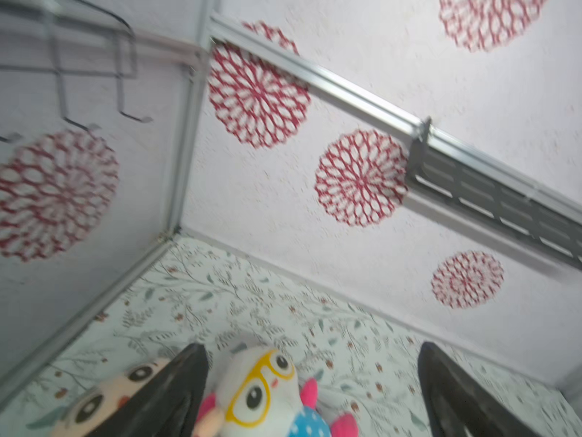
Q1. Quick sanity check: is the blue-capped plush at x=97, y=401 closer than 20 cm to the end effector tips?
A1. no

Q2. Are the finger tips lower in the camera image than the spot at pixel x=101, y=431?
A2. no

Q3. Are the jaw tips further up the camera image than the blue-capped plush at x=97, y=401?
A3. yes

